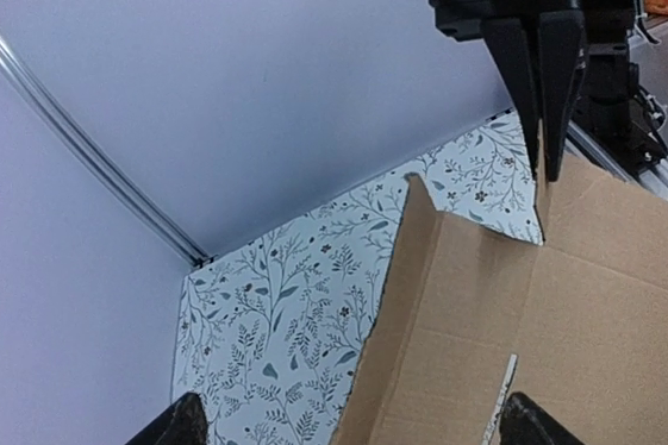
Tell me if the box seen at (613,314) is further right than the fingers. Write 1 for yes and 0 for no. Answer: 1
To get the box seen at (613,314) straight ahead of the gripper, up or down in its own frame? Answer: down
